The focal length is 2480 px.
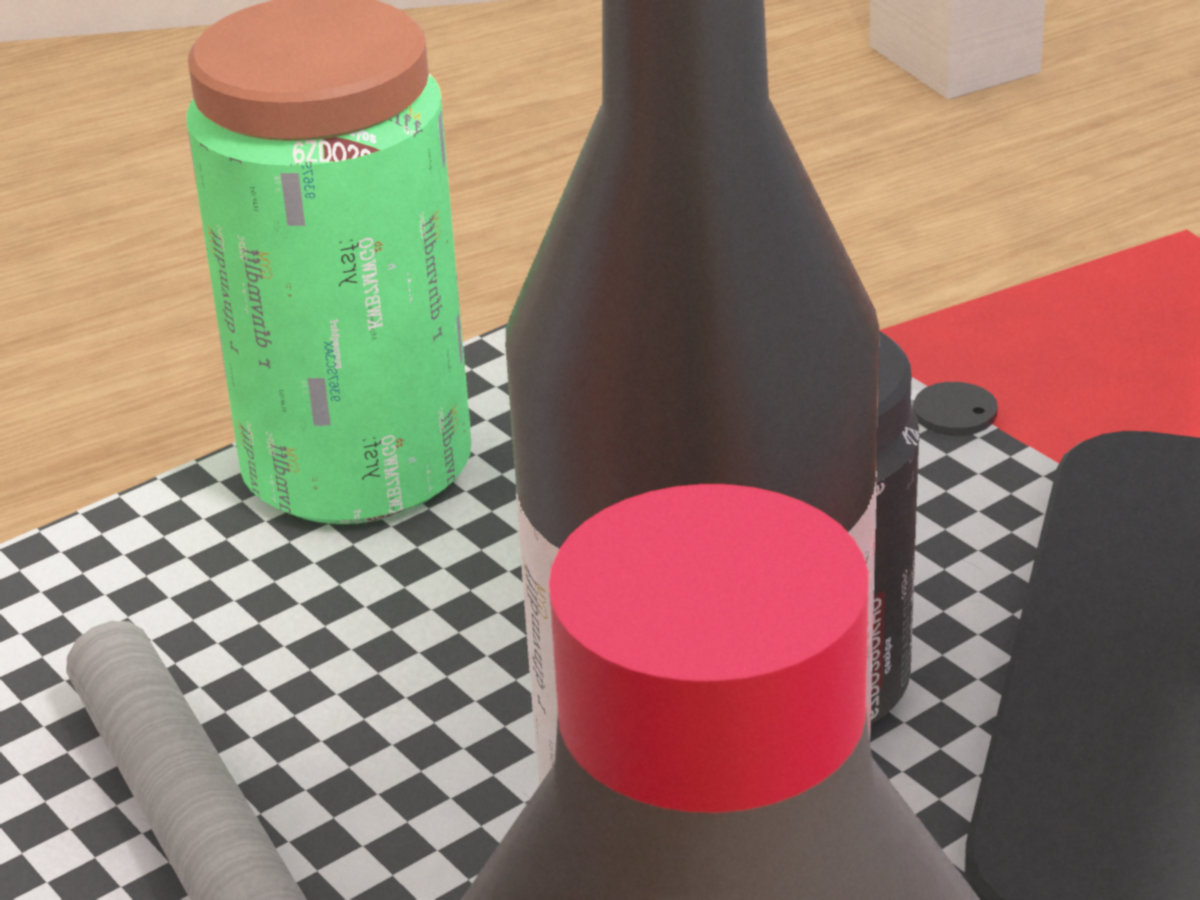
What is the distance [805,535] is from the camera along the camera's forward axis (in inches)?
9.36

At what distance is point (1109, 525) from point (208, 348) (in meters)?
1.82

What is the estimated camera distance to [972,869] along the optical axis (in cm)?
62.3

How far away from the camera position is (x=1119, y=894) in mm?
612

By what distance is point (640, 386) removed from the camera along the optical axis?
473mm

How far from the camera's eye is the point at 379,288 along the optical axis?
0.72 metres

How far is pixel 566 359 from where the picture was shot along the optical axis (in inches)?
18.92

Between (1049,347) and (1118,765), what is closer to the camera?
(1118,765)

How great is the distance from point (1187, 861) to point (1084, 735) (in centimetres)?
5.1

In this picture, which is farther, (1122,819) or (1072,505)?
(1072,505)

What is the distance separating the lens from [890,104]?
283.9cm

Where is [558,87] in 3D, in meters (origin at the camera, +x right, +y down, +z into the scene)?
(-0.049, -0.425, 2.911)

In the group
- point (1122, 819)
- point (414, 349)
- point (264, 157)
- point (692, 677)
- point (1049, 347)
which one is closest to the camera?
point (692, 677)

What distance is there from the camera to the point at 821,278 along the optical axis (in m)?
0.48

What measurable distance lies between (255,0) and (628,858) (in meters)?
2.94

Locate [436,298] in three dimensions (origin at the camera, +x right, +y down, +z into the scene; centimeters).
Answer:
(-4.9, -4.5, 73.8)

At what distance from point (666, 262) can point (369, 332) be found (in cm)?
27.1
